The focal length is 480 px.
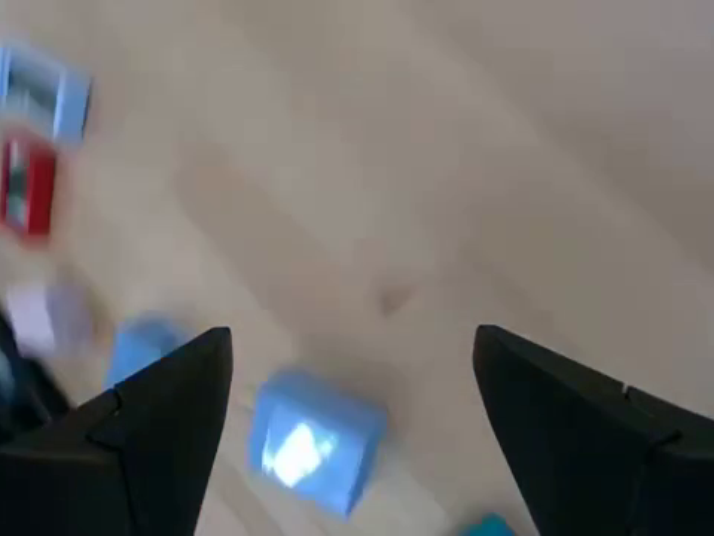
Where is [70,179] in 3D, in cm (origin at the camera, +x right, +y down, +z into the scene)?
(-17.3, -5.4, 27.6)

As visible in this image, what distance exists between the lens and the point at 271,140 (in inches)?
8.49

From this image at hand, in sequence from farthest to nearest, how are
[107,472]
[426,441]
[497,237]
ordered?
[426,441] > [497,237] > [107,472]

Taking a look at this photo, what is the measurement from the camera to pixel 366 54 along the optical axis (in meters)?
0.19

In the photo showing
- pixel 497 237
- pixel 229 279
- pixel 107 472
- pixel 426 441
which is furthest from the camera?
pixel 229 279

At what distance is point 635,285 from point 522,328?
0.04 metres

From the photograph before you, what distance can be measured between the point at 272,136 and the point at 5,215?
20.3cm

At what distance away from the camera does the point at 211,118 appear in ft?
0.74

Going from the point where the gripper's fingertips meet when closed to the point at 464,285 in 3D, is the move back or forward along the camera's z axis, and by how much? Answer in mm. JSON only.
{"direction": "forward", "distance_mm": 85}

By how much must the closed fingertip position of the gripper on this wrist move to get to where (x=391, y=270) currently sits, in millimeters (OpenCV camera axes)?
(14, -17, 96)

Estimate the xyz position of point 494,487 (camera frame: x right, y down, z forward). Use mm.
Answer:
(57, 92, 207)

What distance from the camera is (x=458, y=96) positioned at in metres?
0.18

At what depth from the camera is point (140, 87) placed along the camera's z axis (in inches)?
9.46

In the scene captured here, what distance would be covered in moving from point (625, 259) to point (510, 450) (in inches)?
4.14

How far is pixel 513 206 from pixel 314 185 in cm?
8.3

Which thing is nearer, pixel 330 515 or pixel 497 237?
pixel 497 237

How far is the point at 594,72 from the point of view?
0.16m

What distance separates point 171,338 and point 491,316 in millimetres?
169

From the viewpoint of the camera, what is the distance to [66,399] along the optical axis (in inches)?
12.65

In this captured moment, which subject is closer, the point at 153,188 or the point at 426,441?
the point at 426,441

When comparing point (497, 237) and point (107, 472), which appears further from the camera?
point (497, 237)

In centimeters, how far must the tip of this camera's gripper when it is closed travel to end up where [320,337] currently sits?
11.9

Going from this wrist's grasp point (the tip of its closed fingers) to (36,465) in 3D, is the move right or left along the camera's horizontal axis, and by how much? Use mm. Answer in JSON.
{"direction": "left", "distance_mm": 29}

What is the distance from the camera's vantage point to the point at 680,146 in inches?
6.24

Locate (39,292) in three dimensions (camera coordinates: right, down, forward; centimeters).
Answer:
(-18.5, 1.4, 26.4)

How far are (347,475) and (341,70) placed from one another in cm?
16.9

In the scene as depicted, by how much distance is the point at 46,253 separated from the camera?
30.0cm
